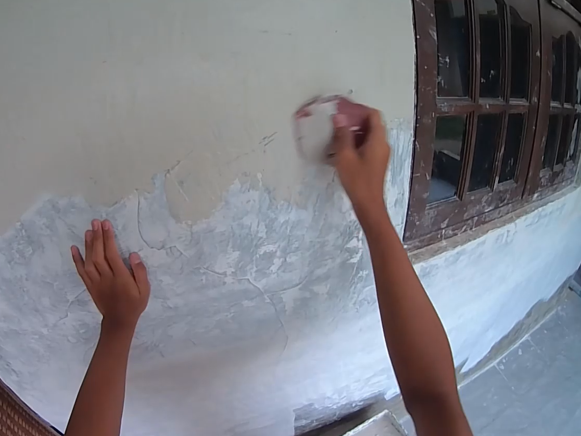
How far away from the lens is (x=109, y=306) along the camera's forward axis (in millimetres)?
395

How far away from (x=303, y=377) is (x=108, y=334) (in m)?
0.509

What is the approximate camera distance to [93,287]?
0.389 m

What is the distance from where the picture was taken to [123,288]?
396mm

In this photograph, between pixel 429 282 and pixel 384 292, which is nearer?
pixel 384 292

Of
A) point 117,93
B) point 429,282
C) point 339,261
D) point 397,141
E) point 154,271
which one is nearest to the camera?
point 117,93

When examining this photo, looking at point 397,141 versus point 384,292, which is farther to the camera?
point 397,141

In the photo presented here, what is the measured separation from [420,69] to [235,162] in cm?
35.8

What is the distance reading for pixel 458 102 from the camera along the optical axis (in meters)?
0.540

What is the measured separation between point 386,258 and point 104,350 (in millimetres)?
398

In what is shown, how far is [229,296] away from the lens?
0.511m

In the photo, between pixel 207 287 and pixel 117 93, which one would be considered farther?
pixel 207 287

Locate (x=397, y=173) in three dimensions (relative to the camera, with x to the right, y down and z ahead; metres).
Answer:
(0.181, -0.075, 0.515)

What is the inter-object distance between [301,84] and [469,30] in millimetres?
416

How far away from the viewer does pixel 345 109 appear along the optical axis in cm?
38.8

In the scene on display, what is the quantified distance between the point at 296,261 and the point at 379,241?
0.623 feet

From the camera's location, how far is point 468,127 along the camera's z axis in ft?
1.911

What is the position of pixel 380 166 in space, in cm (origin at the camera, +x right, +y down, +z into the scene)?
(11.2, -6.3, 38.0)

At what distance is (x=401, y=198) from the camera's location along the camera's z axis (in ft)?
1.782

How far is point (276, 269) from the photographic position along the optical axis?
20.29 inches

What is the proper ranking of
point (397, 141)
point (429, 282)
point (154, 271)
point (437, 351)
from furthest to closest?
point (429, 282), point (397, 141), point (154, 271), point (437, 351)

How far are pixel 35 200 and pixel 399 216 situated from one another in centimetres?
58.5

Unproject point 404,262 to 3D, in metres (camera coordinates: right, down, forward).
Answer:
(0.138, 0.052, 0.364)
